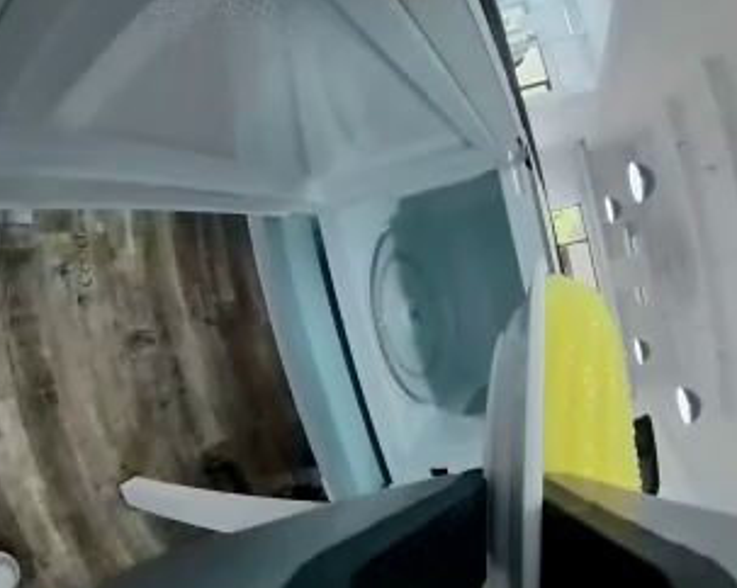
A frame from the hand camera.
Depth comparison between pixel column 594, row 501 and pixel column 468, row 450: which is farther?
pixel column 468, row 450
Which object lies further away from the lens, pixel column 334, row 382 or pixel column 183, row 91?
pixel column 334, row 382
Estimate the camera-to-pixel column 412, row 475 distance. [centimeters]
~39.5 centimetres
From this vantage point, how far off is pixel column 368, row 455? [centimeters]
~42.0 centimetres
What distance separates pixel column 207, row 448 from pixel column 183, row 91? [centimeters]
~109.0 centimetres
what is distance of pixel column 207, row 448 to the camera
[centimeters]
~102.8 centimetres
